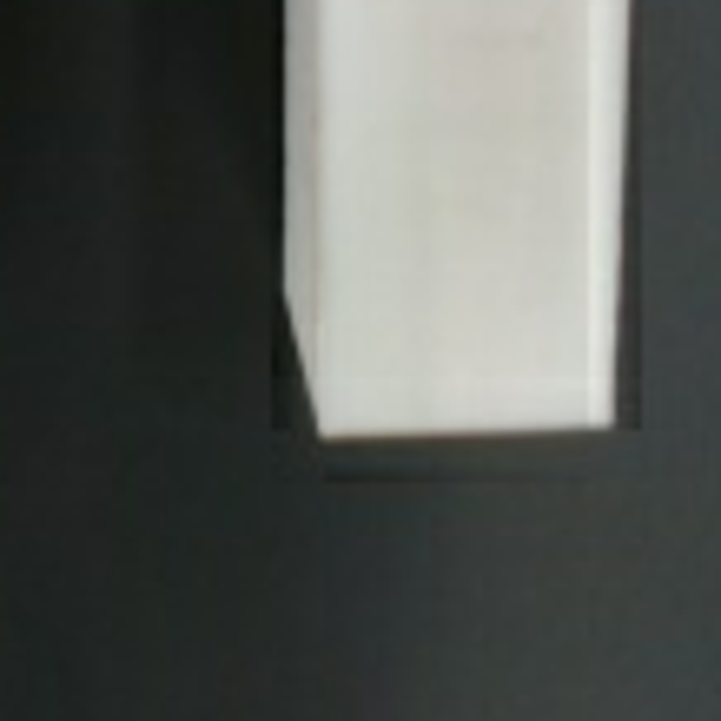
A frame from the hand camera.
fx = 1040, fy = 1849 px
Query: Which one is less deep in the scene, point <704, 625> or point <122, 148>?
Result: Point <122, 148>.
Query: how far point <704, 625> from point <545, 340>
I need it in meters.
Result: ~0.059 m.
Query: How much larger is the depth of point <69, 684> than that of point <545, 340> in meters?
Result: ~0.029 m.
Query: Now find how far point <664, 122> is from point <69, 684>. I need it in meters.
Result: ~0.090 m.
